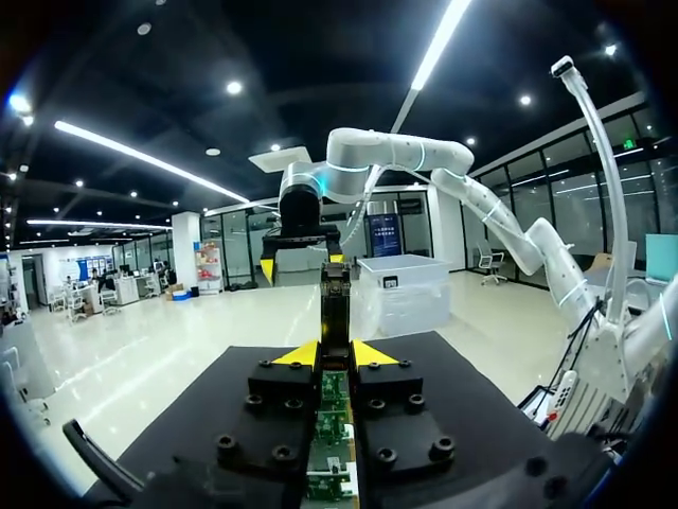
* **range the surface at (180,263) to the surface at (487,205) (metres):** 6.67
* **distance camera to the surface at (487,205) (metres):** 0.56
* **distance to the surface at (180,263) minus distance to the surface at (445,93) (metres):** 3.13
